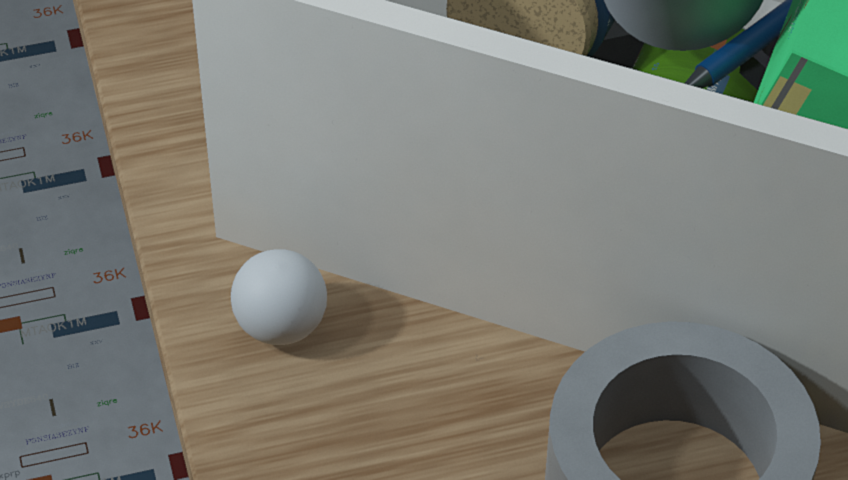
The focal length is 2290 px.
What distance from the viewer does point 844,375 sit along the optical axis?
38.36 inches

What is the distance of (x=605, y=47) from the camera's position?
1122mm

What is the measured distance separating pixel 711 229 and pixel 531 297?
0.109 metres

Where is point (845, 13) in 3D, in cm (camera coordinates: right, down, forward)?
(17.3, -9.3, 93.9)

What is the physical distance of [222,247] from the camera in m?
1.068

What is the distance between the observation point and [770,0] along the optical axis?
1.172 meters

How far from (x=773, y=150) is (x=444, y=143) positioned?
0.478 feet

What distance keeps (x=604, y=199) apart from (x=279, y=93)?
0.147m

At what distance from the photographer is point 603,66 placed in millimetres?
908

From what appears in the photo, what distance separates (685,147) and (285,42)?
17.3 cm

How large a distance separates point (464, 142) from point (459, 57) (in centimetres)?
4.9

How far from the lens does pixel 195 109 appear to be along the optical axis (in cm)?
112.5

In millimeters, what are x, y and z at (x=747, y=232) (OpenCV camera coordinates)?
(131, -3, 931)

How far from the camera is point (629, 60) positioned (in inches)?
44.67

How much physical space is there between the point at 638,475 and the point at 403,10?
0.744ft

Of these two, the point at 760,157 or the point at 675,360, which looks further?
the point at 675,360

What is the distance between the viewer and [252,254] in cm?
106.6

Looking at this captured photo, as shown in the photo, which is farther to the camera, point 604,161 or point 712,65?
point 712,65

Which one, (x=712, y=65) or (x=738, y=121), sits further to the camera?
(x=712, y=65)

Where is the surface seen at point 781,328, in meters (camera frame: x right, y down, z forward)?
(0.151, 0.037, 0.967)

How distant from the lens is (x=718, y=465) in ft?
3.251
